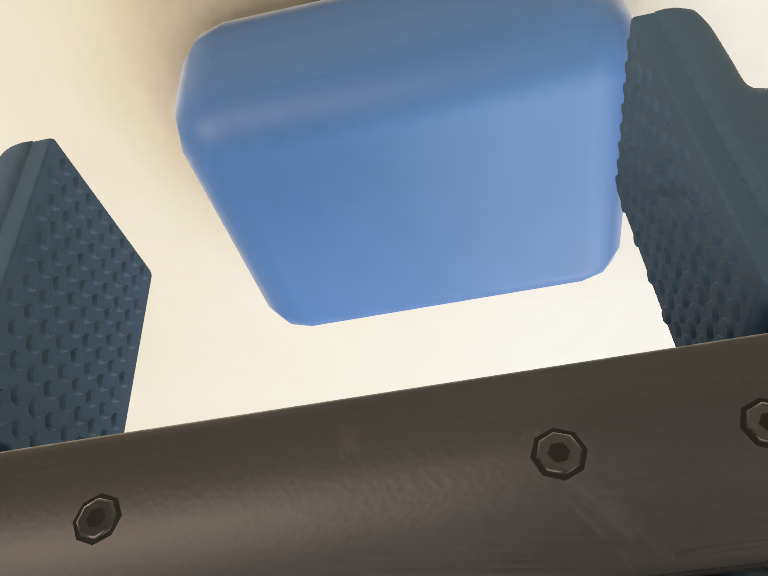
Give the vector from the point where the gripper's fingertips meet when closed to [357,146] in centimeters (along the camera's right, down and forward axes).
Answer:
(-0.1, -1.3, 4.9)

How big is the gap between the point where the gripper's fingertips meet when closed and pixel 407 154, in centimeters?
5.4

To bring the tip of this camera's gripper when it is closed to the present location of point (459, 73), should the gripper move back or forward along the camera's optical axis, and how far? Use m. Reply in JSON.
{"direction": "forward", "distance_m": 0.038}

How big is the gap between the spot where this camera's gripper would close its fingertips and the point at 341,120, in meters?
0.05

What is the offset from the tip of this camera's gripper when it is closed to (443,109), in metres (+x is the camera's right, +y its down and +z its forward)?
(0.020, -0.020, 0.042)

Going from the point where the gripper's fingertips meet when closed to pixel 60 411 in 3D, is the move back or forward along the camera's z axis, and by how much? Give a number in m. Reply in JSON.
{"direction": "back", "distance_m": 0.021}

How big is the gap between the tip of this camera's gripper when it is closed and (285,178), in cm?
6.0

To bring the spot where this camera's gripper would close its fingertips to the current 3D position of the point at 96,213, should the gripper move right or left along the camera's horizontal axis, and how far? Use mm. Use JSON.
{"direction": "left", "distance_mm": 47}

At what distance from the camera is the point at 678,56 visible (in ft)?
0.33

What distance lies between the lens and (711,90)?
0.10m

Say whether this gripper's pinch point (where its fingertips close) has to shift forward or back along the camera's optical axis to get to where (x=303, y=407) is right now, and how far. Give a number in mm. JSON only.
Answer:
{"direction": "back", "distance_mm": 59}

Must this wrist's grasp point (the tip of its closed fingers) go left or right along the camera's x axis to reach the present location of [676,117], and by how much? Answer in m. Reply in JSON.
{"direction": "right", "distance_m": 0.045}

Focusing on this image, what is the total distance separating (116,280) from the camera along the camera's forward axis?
13.2 cm

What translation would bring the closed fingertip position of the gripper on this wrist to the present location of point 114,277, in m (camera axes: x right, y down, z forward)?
(-0.044, 0.021, 0.003)

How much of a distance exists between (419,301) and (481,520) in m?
0.17

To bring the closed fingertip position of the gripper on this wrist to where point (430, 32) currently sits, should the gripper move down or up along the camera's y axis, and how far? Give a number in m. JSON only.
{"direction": "up", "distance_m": 0.039}

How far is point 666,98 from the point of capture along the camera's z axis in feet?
0.32

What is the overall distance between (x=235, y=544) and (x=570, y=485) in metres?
0.03

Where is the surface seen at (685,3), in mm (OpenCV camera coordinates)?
(88, -83, 208)

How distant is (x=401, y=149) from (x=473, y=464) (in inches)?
5.00
